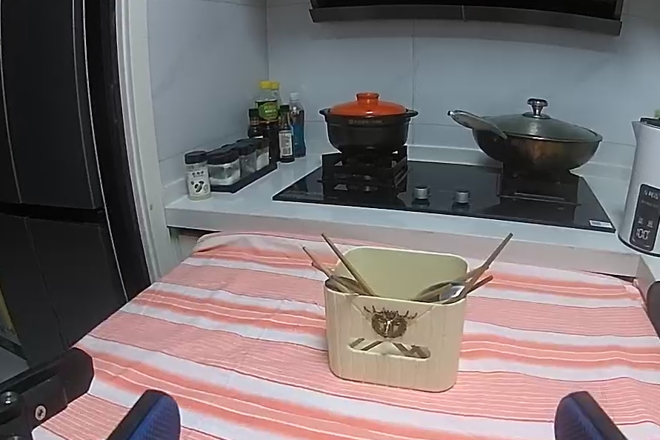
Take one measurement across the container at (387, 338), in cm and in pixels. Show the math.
Real size: about 15.7 cm
Edge pixels: (325, 311), (463, 325)
Size in pixels = sqrt((463 - 325)^2 + (325 - 311)^2) = 139 px
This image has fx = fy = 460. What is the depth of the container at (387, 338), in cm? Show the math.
Distance = focal length * real size / size in pixels = 460 * 15.7 / 139 = 52.0 cm
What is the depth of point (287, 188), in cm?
109.4
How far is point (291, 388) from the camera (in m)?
0.53
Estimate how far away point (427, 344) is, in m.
0.50
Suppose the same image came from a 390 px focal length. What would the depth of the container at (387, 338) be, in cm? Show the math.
Distance = focal length * real size / size in pixels = 390 * 15.7 / 139 = 44.1 cm
